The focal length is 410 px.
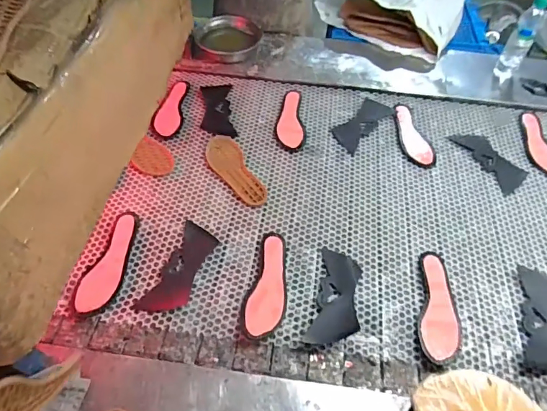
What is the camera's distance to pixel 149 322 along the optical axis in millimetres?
758

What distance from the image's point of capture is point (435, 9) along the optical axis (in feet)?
4.072

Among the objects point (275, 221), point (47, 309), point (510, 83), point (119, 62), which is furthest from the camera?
point (510, 83)

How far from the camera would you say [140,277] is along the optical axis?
2.666 ft

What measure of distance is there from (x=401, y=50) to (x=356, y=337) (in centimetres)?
95.9

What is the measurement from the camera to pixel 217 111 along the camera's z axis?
1.122 meters

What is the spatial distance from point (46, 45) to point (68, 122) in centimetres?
10.9

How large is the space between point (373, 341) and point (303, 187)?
15.27 inches

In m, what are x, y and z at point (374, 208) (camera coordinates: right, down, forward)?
(0.234, 0.007, 0.946)

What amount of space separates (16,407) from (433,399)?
1.765ft

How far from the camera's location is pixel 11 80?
0.516m

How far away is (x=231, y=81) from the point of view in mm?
1191

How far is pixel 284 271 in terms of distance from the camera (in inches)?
32.60

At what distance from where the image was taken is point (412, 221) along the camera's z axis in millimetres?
929

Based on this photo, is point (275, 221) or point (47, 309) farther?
point (275, 221)

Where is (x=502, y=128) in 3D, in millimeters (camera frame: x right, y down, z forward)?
(633, -212, 1128)

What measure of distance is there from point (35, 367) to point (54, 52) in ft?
1.565

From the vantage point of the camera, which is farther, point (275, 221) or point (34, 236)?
point (275, 221)

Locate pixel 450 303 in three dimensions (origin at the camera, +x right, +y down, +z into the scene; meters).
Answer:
(0.342, 0.189, 0.788)

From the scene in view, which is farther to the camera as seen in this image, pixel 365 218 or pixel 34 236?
pixel 365 218

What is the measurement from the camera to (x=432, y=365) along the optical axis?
723 millimetres

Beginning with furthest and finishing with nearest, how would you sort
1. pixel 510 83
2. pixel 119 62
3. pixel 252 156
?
pixel 510 83, pixel 252 156, pixel 119 62

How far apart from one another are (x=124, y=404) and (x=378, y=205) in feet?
2.129
